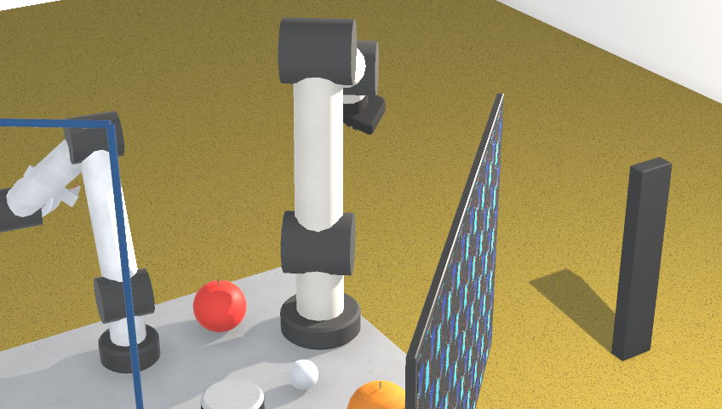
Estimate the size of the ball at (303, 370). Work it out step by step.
Physical span: about 3.9 cm
Opposite edges: (303, 360), (303, 389)
Apparent span = 389 - 360 = 29 px
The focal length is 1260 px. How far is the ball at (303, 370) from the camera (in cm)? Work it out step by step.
Depth = focal length * physical span / apparent span = 1260 * 3.9 / 29 = 169.4 cm
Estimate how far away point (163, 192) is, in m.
4.291
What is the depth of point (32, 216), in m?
1.817
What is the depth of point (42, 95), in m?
5.074
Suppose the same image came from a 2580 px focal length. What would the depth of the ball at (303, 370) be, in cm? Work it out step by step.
Depth = focal length * physical span / apparent span = 2580 * 3.9 / 29 = 347.0 cm
